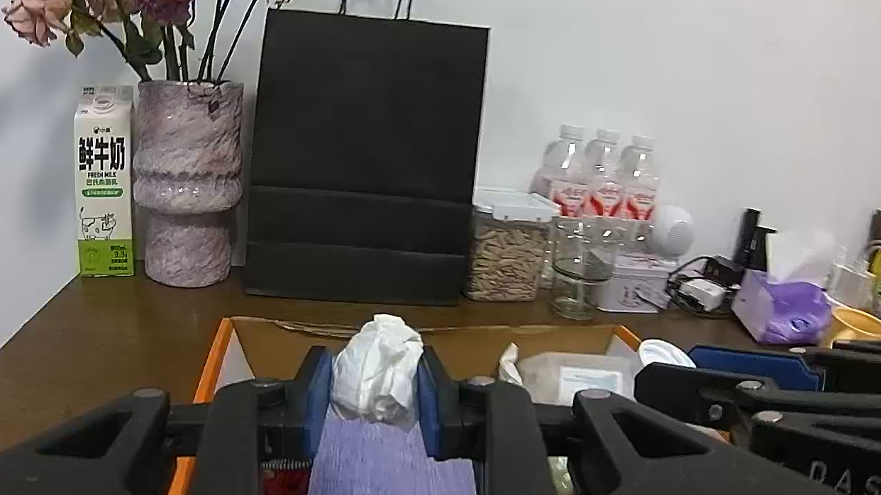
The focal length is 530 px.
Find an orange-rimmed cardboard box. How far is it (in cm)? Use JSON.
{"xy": [215, 357], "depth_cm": 32.2}
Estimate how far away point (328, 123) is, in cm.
57.7
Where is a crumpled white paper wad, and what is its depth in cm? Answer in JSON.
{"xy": [378, 378], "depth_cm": 13.9}
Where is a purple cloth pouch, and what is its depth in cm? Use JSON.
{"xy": [378, 463], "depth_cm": 25.8}
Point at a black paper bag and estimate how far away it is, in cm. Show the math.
Location: (364, 158)
Endpoints: (351, 301), (375, 17)
Span in the image = √((375 - 351)² + (301 - 17)²) = 285 px
Physical span ≈ 32.7 cm
Depth = focal length · physical span / span in the image = 530 · 32.7 / 285 = 60.8 cm
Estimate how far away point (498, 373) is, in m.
0.417
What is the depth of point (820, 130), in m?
0.749
